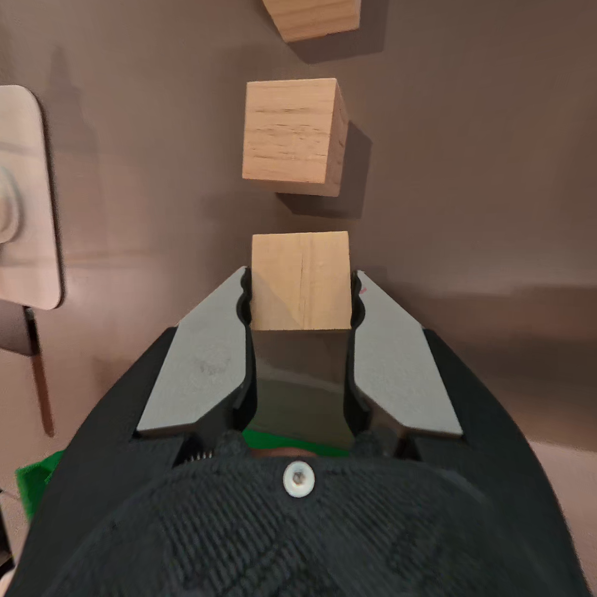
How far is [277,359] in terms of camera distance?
23.4cm

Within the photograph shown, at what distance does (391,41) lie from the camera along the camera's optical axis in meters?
0.162

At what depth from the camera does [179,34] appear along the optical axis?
0.201m

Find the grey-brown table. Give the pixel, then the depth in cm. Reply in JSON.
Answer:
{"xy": [480, 185], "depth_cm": 16.3}

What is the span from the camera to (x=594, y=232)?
150mm

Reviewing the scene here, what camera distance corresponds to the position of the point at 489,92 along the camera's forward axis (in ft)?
0.499

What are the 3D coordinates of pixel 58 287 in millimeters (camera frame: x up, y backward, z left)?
(12, -296, 266)

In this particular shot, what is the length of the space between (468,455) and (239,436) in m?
0.051

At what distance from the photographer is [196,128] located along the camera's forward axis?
21.3 centimetres

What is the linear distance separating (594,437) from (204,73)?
0.377 metres

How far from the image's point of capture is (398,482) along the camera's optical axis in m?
0.049

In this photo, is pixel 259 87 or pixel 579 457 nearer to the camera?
pixel 259 87

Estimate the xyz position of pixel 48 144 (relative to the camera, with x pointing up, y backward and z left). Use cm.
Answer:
(15.3, -26.3, 24.7)

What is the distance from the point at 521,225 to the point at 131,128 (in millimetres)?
310

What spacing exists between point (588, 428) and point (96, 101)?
459mm

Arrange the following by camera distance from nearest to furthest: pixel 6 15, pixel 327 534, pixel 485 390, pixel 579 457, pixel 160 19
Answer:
pixel 327 534 → pixel 485 390 → pixel 579 457 → pixel 160 19 → pixel 6 15

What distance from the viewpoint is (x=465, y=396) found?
0.226 feet

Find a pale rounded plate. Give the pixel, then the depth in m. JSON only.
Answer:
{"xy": [22, 199], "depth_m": 0.285}

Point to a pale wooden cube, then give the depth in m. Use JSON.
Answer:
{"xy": [300, 280], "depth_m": 0.135}

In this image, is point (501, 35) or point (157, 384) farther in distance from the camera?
point (501, 35)
